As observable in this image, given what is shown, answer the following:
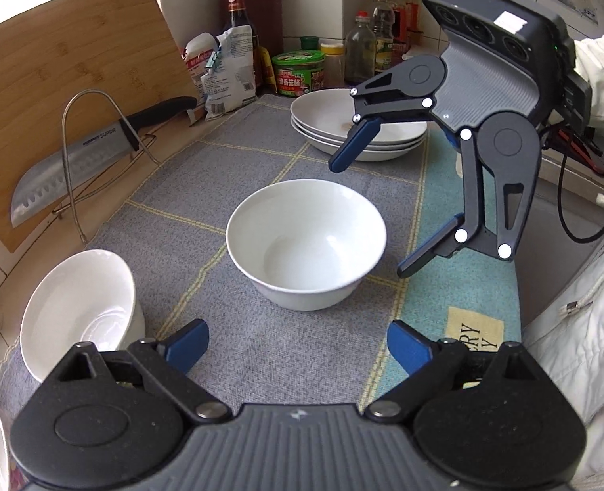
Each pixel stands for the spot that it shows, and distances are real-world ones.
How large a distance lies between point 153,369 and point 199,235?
208mm

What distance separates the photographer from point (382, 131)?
377 millimetres

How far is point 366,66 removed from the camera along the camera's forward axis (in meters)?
0.539

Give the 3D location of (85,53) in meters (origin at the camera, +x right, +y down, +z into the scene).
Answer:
(-0.263, -0.235, 0.229)

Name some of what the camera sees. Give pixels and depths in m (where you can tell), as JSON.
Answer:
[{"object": "teal towel", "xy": [428, 303], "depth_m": 0.216}, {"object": "white sleeve", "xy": [594, 85]}]

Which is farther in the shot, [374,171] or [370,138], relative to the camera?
[374,171]

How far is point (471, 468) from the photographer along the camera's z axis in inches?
1.37

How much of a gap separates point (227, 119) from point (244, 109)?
0.131ft

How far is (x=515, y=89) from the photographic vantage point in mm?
123

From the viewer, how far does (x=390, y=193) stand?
30.8 centimetres

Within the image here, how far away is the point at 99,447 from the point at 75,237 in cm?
33.8

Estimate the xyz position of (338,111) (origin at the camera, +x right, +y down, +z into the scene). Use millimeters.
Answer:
(54, -199, 407)

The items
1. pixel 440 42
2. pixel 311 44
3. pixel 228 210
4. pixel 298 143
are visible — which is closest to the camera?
pixel 228 210

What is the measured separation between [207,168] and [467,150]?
0.298 metres

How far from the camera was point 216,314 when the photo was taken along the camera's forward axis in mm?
215

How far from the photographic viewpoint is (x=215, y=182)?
330mm

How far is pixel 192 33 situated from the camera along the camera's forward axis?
43.5 cm

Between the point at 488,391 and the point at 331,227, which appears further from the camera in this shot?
the point at 331,227
